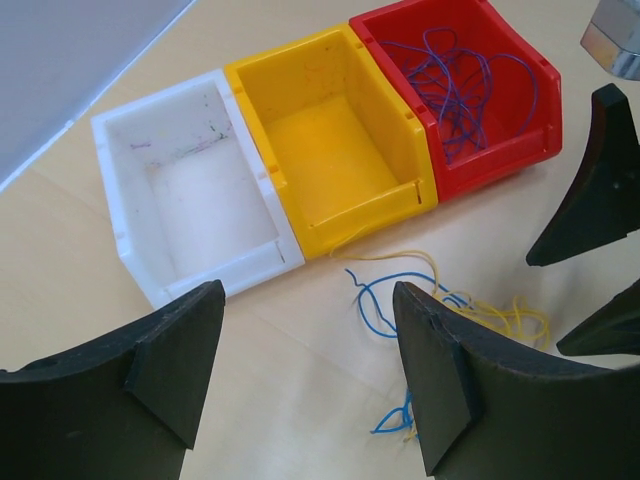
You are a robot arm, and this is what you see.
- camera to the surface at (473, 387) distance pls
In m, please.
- The surface at (473, 387) is at a depth of 0.072 metres.
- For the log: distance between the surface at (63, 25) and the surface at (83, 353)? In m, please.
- The distance of the surface at (63, 25) from the surface at (83, 353) is about 0.451 metres.
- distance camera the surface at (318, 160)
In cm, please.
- Measured from the camera, the surface at (318, 160) is 38.4 centimetres away.
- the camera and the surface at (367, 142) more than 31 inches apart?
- no
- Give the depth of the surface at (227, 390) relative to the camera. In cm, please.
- From the lens, the surface at (227, 390) is about 31.1 centimetres away.
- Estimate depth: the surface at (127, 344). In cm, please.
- Looking through the camera, the surface at (127, 344) is about 8.6 centimetres away.
